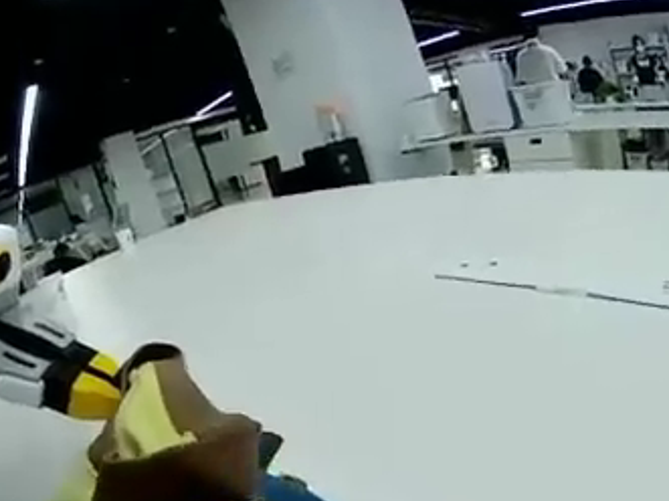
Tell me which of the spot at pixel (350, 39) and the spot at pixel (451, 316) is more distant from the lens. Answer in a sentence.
The spot at pixel (350, 39) is further.
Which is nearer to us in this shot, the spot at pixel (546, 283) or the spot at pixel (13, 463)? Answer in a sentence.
I'd say the spot at pixel (13, 463).
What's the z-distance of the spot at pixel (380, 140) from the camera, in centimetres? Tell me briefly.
267.1 cm.
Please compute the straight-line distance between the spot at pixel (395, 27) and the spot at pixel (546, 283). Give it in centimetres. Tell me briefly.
299.4 cm
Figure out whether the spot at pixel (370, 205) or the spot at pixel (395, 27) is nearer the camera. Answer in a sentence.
The spot at pixel (370, 205) is closest.
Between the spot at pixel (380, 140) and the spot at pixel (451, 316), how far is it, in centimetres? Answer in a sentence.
It comes to 243.1 cm.
